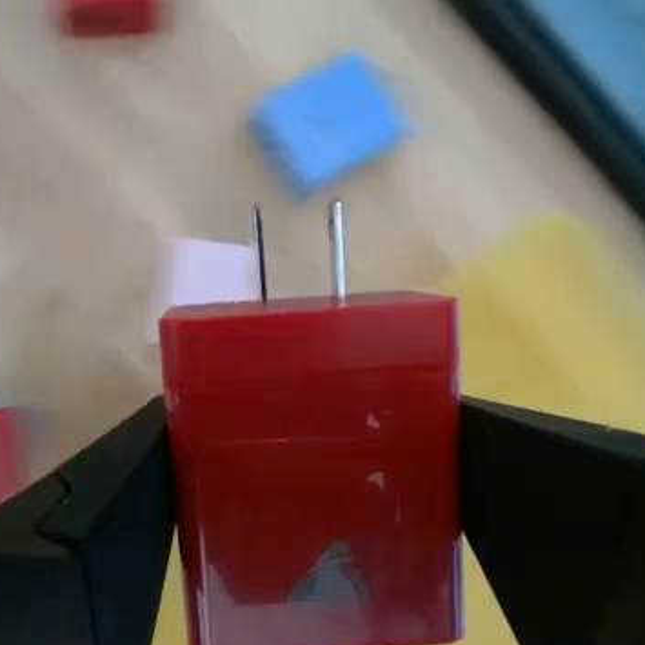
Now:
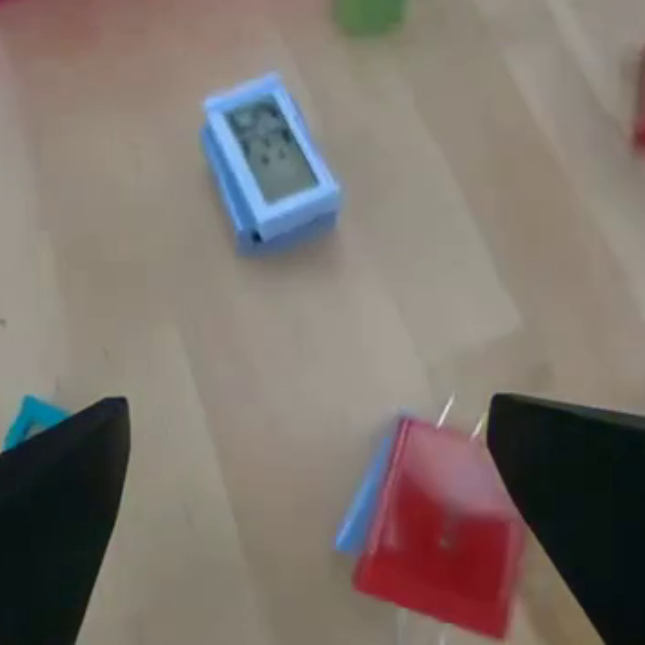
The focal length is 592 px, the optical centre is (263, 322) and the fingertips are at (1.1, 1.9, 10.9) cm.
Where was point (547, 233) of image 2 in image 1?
[13, 156]
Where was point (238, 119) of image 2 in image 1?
out of view
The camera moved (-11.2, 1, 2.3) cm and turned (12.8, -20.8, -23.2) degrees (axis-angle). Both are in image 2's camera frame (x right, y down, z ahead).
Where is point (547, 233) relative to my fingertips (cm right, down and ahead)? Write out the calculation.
Match in image 1: (13, 156)
Lens distortion: small
With the camera's turn undone = (13, 156) rotated by (-12.8, 20.8, 23.2) degrees = (292, 262)
Shift in x = 292 - 547 = -255 px
Pixels from centre = 292 - 263 = 29 px
Depth = (focal length * move right - pixels from centre * move ahead) / shift = (592 * (-11.2) - 29 * 2.3) / (-255) = (-6630.4 - 66.7) / (-255) = -6697.1 / (-255) = 26.3 cm
Right of the camera = (x - centre x) * depth / focal length = (547 - 263) * 26.3 / 592 = 12.6 cm
Down from the camera = (y - centre y) * depth / focal length = (233 - 322) * 26.3 / 592 = -4.0 cm
From the fingertips = (right, down, depth) - fingertips = (12.6, -4.0, 26.3) - (1.1, 1.9, 10.9) = (11.5, -5.9, 15.4) cm
Between the fingers? no
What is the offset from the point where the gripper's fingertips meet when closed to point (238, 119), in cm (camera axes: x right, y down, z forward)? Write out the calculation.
Match in image 1: out of view, so can't triangulate
Depth: about 24.2 cm
Right of the camera = (x - centre x) * depth / focal length = (238 - 263) * 24.2 / 592 = -1.0 cm
Down from the camera = (y - centre y) * depth / focal length = (119 - 322) * 24.2 / 592 = -8.3 cm
From the fingertips = (right, down, depth) - fingertips = (-1.0, -8.3, 24.2) - (1.1, 1.9, 10.9) = (-2.1, -10.2, 13.3) cm
Between the fingers? no
